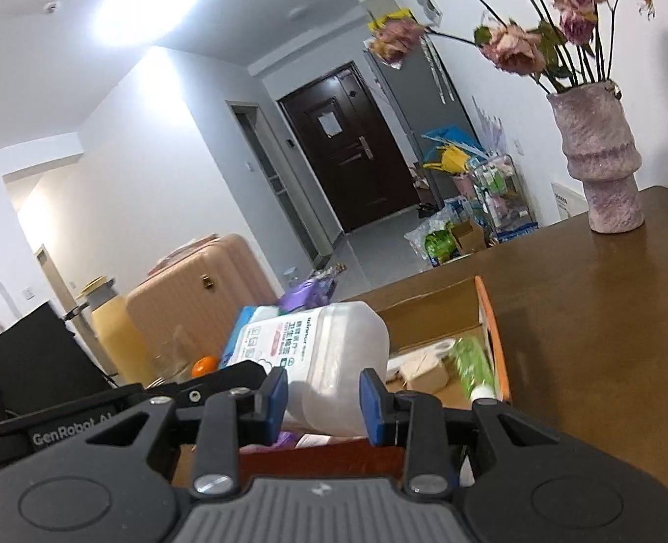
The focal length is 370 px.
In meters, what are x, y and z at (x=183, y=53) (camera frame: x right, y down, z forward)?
(-1.441, -2.154, 2.894)

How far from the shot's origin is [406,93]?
2.75 m

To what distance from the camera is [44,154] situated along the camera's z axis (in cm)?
258.3

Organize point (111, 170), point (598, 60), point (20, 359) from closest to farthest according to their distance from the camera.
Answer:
point (598, 60) → point (20, 359) → point (111, 170)

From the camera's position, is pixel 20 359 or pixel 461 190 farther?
pixel 461 190

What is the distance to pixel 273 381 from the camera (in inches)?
4.52

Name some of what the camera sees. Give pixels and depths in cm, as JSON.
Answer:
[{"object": "dark brown wooden table", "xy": [617, 330], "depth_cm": 30.6}, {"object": "dark brown door", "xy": [352, 143], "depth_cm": 468.3}]

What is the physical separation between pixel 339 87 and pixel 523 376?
481.2 cm

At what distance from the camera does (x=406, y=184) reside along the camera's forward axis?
475.3 centimetres

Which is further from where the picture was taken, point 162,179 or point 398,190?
point 398,190

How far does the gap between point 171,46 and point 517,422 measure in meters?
3.70

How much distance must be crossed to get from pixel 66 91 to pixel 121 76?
59.0 cm

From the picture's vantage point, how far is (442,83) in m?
2.64

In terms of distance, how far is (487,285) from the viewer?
542 millimetres

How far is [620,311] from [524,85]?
1219 mm

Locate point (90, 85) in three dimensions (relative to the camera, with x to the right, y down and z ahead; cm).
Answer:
(-214.1, -169.8, 240.7)

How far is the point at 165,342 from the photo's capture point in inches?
28.89

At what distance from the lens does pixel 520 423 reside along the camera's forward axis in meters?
0.07
